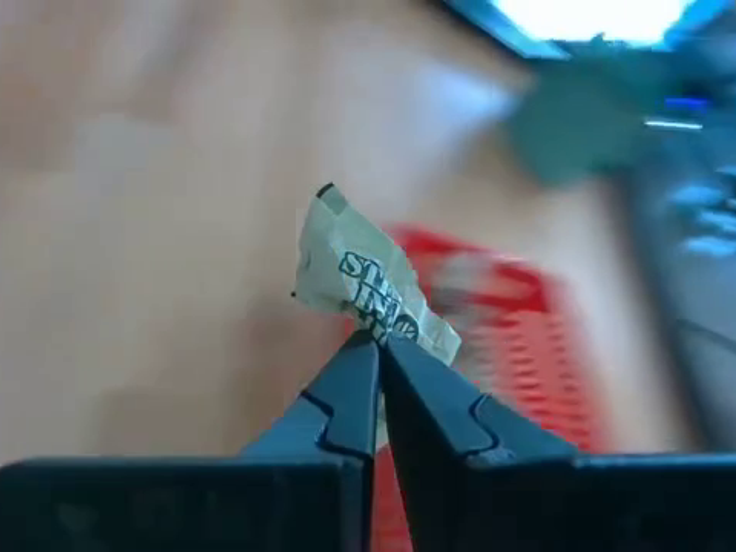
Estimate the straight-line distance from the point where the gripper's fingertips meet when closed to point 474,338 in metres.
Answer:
0.150

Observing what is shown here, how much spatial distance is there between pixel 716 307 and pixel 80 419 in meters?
3.201

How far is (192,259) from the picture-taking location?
0.217 meters

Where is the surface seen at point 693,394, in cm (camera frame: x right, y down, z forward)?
(25.0, 9.2, 39.6)

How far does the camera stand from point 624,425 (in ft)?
1.133

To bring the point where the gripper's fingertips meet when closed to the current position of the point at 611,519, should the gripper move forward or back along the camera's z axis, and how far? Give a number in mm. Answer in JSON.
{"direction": "back", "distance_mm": 72}

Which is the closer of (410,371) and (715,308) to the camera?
(410,371)

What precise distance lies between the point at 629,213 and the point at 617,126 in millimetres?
144

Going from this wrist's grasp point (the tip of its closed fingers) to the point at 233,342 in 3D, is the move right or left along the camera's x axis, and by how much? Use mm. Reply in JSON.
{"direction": "left", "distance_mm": 62}

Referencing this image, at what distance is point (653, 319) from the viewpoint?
1.430ft

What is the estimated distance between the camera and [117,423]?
17.2 centimetres

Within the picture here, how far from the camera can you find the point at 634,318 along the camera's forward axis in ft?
1.374

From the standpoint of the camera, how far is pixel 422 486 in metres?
0.074

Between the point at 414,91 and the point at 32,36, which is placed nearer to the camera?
the point at 32,36

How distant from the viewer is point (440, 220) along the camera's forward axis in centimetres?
33.3

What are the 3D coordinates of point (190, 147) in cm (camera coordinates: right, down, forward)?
(-8.8, -6.3, 24.3)

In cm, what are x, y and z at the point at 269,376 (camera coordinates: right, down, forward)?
(-4.3, 4.3, 21.3)

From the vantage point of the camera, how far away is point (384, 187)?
315 mm

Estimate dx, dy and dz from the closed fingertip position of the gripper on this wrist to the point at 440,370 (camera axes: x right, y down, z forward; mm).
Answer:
(7, -2, -25)

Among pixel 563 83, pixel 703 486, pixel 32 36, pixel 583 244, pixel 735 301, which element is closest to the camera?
pixel 703 486

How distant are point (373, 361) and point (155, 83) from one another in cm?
22.3

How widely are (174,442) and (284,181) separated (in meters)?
0.145

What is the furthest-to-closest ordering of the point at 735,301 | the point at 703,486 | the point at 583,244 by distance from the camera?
1. the point at 735,301
2. the point at 583,244
3. the point at 703,486

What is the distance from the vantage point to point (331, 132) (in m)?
0.310

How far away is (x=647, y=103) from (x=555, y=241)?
130 millimetres

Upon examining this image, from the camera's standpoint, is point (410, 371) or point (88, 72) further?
point (88, 72)

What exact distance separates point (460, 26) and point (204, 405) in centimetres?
45.1
